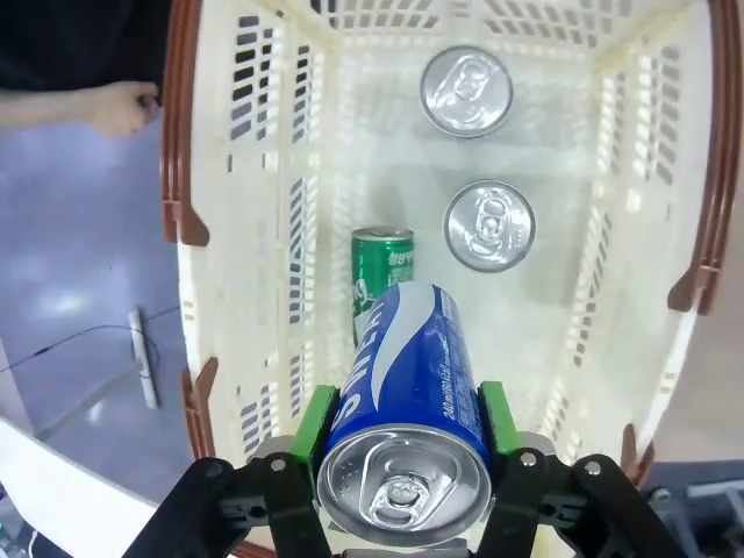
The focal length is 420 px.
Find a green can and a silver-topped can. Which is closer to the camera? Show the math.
Green can: pixel (381, 270), depth ~ 32.5 cm
Silver-topped can: pixel (491, 226), depth ~ 22.0 cm
Compare the depths: 22.0 < 32.5
Closer to the camera: silver-topped can
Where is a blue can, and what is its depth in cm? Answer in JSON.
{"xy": [406, 395], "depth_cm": 11.1}
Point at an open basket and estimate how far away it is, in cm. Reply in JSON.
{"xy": [186, 173], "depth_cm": 18.0}
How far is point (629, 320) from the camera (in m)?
0.209
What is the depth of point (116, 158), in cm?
141.1
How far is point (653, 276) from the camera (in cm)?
18.1
